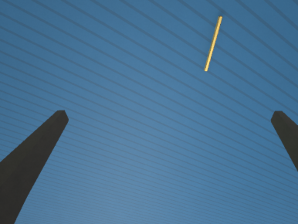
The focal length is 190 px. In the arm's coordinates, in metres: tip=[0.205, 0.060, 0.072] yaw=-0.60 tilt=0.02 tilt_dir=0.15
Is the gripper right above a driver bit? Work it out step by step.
Driver bit: at (213, 42)
Going straight down, the gripper lands at: (168, 45)
Error right in the picture ~ 0.042 m
Error up in the picture ~ 0.004 m
Picture right, in the arm's axes = (cos(yaw), sin(yaw)) = (cos(-0.60), sin(-0.60)) = (0.825, -0.565)
Picture up, in the arm's axes = (-sin(yaw), cos(yaw)) = (0.565, 0.825)
Move = error right * picture right + error up * picture up = 0.042 * (0.825, -0.565) + 0.004 * (0.565, 0.825) = (0.037, -0.020) m
Target = tip + move = (0.205, 0.060) + (0.037, -0.020) = (0.242, 0.040) m
Length of the move = sqrt(0.037**2 + (-0.020)**2) = 0.042 m
Lined up (within 0.02 m)? 0.042 >= 0.02, so no
